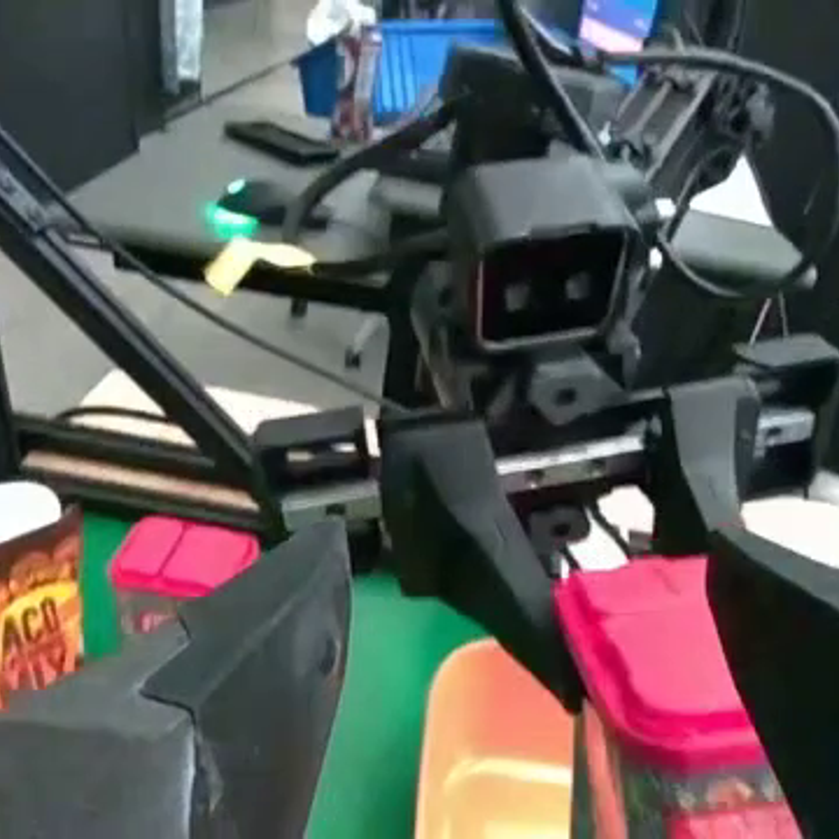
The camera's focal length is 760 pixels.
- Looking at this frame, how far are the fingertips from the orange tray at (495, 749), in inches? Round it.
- 13in from the fingertips.
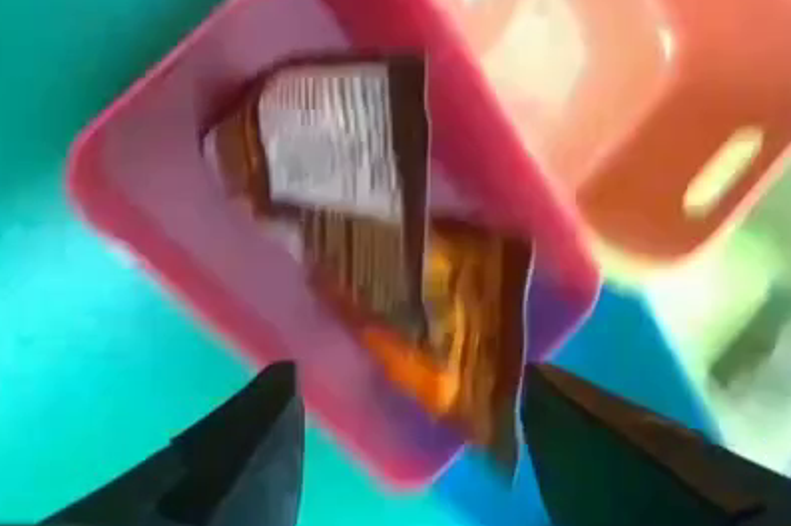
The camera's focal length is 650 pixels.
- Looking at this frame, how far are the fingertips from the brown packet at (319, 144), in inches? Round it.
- 4in from the fingertips.
